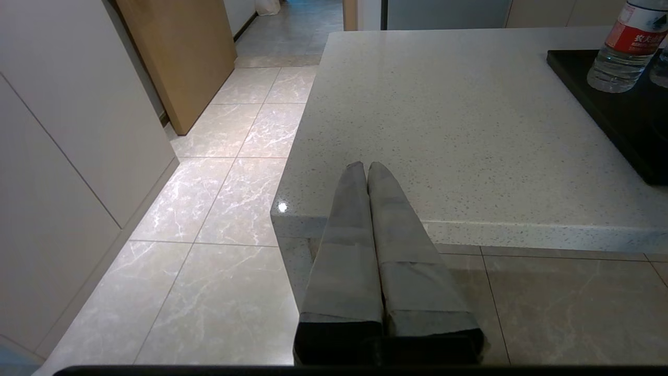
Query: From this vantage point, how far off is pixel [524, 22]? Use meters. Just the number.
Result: 1.847
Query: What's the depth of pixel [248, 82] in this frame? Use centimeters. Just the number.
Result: 256.9
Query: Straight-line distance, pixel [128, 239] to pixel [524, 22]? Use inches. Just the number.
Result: 89.2
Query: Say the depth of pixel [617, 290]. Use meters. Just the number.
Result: 1.097
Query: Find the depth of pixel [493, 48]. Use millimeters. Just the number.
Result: 705
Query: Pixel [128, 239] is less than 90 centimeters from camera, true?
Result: No.
